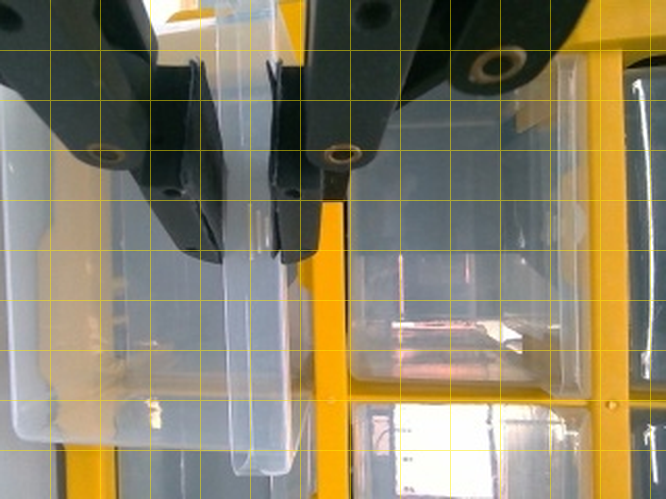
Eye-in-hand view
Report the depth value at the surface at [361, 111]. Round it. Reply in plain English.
Estimated at 0.06 m.
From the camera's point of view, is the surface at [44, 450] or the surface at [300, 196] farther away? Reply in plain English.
Farther: the surface at [44, 450]
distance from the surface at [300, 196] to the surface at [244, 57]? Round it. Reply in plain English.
About 0.03 m.
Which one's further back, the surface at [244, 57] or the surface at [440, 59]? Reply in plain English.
The surface at [244, 57] is farther.
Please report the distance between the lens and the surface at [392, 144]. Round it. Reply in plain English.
Estimated at 0.19 m.
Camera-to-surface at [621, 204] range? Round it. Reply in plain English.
The depth is 0.16 m.
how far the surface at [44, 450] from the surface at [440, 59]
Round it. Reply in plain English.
Just about 0.20 m.
